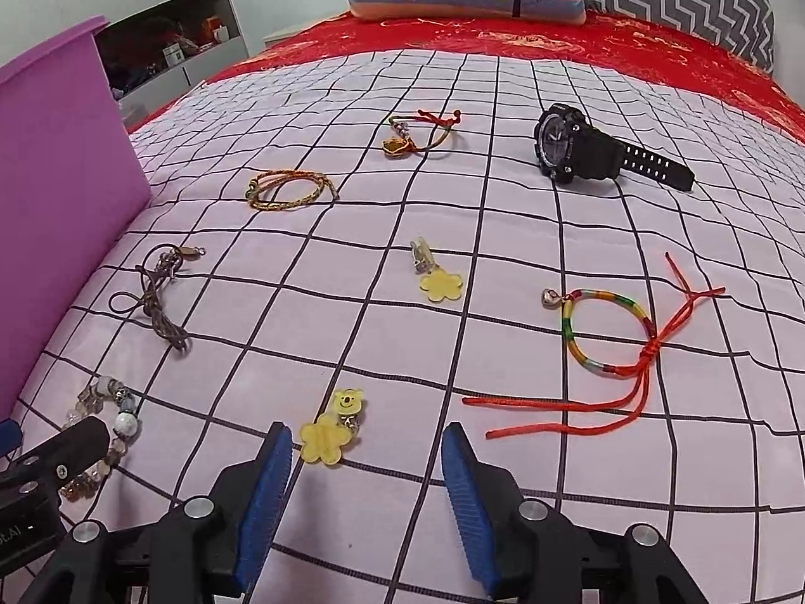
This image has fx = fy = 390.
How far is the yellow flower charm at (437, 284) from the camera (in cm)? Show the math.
True size ≈ 2.1 cm
Opposite edges: (421, 278), (461, 294)
Size in the image = sqrt((461 - 421)^2 + (294 - 278)^2) = 43 px
Distance from the camera = focal length * true size / size in the image = 390 * 2.1 / 43 = 19.0 cm
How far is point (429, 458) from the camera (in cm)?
13.5
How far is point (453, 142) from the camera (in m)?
0.27
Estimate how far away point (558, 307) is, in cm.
16.5
